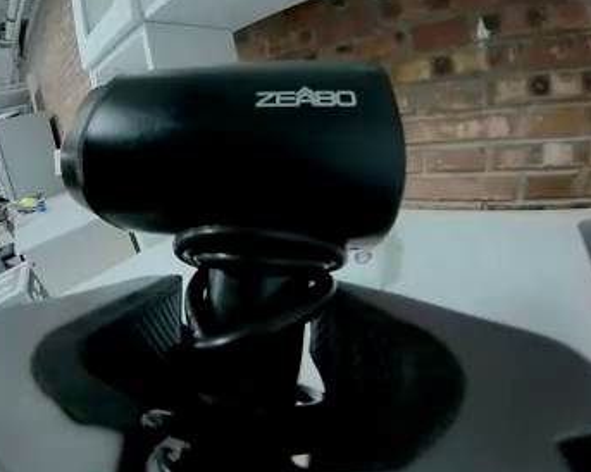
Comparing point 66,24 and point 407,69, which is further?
point 66,24

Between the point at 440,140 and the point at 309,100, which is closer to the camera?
the point at 309,100

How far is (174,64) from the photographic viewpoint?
0.346 metres

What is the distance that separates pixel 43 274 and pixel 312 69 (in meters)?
1.339

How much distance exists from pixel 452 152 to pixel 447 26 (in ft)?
0.770

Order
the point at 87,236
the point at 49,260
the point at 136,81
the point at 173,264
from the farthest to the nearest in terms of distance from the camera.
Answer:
the point at 87,236 → the point at 49,260 → the point at 173,264 → the point at 136,81

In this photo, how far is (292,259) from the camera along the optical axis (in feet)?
0.308

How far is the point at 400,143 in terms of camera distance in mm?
82

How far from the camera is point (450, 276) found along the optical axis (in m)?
0.427

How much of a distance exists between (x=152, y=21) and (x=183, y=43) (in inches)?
2.85

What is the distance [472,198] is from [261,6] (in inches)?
22.05

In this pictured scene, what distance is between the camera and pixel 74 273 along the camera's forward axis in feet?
3.189

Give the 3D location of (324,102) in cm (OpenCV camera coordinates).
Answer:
(1.1, -4.2, 7.6)

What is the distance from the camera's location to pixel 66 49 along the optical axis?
1.020 meters

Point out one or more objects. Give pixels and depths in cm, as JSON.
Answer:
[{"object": "hair dryer", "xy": [238, 174], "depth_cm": 8.0}]

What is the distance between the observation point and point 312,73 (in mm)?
78

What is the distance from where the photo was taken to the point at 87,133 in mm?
75

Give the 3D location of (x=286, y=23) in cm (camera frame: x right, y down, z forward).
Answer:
(-0.4, -46.3, 45.1)
